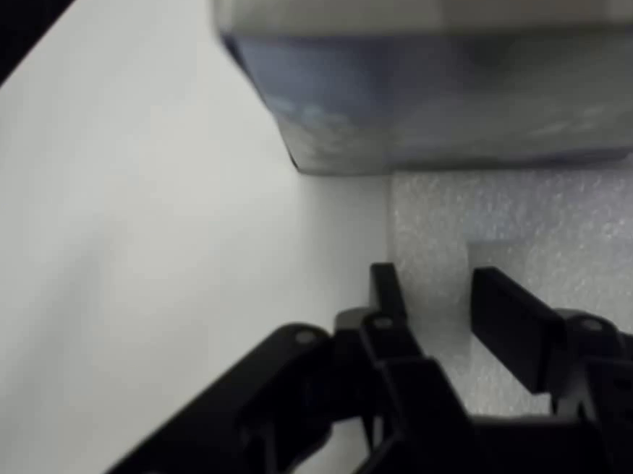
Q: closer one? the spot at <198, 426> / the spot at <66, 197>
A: The spot at <198, 426>
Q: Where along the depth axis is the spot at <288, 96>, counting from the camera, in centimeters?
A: 7.3 centimetres
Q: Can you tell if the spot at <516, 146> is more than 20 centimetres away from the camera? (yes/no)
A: No
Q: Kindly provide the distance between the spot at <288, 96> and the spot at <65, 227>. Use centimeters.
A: 12.8 centimetres
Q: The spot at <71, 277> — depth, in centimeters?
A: 17.5 centimetres
